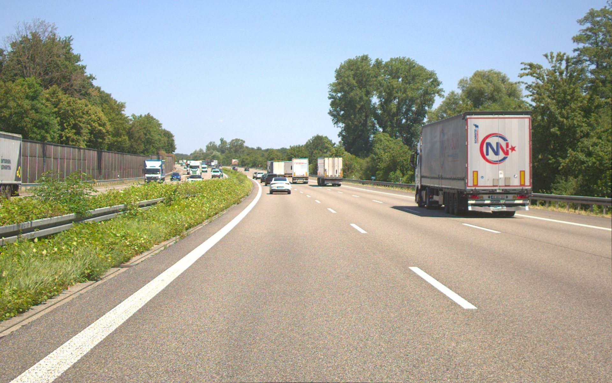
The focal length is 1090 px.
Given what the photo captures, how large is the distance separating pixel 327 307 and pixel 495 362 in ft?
13.7

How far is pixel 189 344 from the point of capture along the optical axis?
10.1 m

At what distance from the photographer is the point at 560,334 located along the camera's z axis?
35.6 ft

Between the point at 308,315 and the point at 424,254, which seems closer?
the point at 308,315

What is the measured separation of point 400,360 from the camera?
30.7 ft

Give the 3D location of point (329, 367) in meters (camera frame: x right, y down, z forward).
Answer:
(0.21, 1.47, 8.99)

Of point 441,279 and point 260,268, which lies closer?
point 441,279

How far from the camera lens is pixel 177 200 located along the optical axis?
37169 millimetres

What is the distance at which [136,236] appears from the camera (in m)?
21.9

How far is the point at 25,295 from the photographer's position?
12.3 meters

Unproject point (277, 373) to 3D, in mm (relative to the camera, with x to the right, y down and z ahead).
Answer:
(-206, 1460, 8627)

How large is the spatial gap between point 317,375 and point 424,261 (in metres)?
11.7

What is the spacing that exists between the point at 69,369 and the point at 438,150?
44.6 m

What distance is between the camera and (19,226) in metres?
16.9

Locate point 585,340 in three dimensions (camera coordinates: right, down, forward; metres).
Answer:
(2.70, 1.45, 10.47)

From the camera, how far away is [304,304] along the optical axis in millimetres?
13395

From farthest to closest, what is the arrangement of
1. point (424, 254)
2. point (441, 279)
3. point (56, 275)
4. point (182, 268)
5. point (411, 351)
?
1. point (424, 254)
2. point (182, 268)
3. point (441, 279)
4. point (56, 275)
5. point (411, 351)

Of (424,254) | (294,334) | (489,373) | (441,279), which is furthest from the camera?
(424,254)

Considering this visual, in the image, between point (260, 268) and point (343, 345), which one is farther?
point (260, 268)

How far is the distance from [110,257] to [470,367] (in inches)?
351

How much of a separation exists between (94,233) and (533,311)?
10.8 meters

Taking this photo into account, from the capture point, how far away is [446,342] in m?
10.3

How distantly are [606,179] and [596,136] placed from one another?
8793 millimetres
